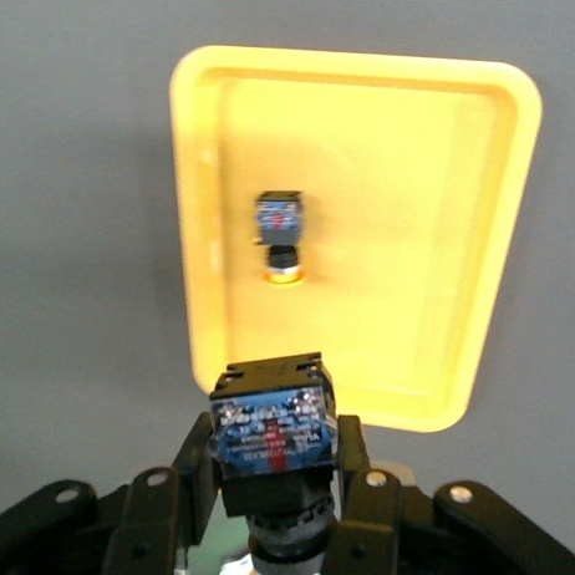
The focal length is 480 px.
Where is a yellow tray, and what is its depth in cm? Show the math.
Position in the image: (406, 152)
Edges: (182, 229), (506, 249)
Span in pixels = sqrt((506 - 182)^2 + (249 - 229)^2) = 325 px
Actual span ≈ 26.9 cm
Depth = focal length * actual span / span in pixels = 480 * 26.9 / 325 = 39.7 cm
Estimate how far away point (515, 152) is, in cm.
34.8
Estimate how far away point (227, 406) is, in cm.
14.3
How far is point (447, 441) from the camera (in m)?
0.514
